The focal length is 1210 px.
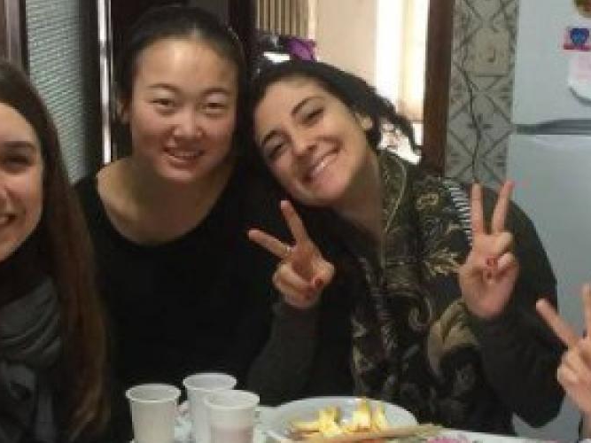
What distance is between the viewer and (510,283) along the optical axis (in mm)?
1711

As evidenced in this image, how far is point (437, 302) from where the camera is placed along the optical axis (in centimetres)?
186

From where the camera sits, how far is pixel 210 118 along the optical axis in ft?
6.11

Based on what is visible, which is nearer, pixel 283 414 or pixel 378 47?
pixel 283 414

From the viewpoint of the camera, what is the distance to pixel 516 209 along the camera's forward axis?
6.36 feet

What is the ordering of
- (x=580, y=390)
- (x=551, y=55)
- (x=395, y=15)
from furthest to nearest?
(x=395, y=15), (x=551, y=55), (x=580, y=390)

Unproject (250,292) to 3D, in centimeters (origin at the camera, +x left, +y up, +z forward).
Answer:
(8, -12, 201)

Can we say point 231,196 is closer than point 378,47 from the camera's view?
Yes

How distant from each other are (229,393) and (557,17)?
1.80m

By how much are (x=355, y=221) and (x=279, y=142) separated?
20 centimetres

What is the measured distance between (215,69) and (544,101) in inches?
53.7

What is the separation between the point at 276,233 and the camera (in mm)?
1961

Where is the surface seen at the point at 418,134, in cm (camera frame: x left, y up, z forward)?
(-56, 40, 560)

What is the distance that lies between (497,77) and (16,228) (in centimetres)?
213

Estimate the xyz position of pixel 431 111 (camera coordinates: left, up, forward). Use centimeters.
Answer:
(-38, 31, 346)

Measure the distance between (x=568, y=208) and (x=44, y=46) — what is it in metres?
1.36

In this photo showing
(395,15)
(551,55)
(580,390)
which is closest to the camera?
(580,390)

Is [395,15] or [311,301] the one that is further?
[395,15]

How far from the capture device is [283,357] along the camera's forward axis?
6.12 ft

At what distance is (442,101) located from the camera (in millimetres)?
3448

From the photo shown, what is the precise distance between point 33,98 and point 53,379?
1.30 ft

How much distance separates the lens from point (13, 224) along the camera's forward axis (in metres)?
1.56

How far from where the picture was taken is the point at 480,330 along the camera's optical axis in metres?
1.75
